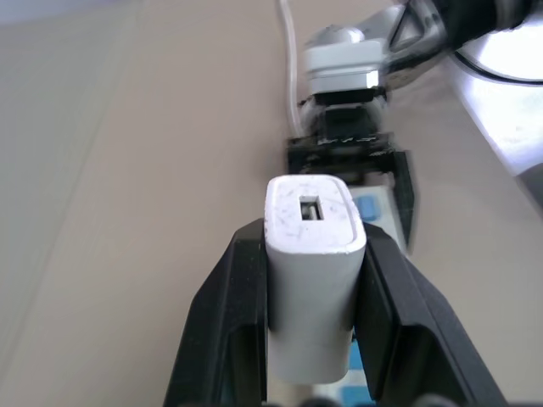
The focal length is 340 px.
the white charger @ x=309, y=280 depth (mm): 71
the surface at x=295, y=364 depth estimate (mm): 85
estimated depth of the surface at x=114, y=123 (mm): 391
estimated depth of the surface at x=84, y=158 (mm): 361
